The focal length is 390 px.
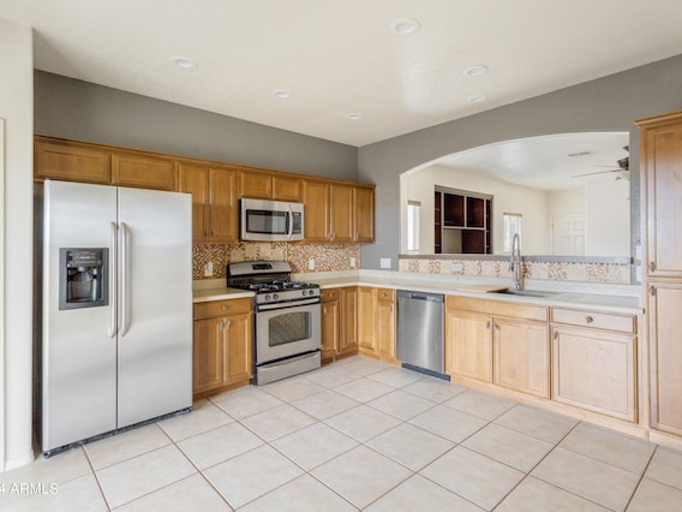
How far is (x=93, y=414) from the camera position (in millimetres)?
2652

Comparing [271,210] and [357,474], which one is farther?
[271,210]

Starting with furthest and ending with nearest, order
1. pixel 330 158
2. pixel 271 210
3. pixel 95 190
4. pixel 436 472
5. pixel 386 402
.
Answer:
1. pixel 330 158
2. pixel 271 210
3. pixel 386 402
4. pixel 95 190
5. pixel 436 472

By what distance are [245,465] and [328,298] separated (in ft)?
6.97

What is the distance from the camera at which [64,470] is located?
7.71 ft

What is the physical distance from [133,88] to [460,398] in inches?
153

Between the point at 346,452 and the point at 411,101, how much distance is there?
9.94 feet

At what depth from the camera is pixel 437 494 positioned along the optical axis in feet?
6.69

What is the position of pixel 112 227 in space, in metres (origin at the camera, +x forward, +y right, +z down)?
(2.70, -1.55, -0.19)

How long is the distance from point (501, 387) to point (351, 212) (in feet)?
8.53

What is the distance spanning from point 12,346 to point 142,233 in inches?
38.9

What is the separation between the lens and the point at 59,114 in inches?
125

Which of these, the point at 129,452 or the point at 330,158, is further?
the point at 330,158

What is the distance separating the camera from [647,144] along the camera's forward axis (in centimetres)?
247

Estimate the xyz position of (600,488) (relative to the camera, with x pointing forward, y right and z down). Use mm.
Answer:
(2042, 1415, 1262)

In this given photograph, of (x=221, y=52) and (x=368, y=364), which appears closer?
(x=221, y=52)

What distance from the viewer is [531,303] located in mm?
3038

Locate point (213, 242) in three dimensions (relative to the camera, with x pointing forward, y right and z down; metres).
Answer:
(3.67, -1.19, -0.13)

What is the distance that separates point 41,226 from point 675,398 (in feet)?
14.7

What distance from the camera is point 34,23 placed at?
7.96 feet

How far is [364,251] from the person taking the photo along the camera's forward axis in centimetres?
526

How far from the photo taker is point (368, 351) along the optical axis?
14.8 feet

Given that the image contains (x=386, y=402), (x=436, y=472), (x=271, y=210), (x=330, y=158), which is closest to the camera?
(x=436, y=472)
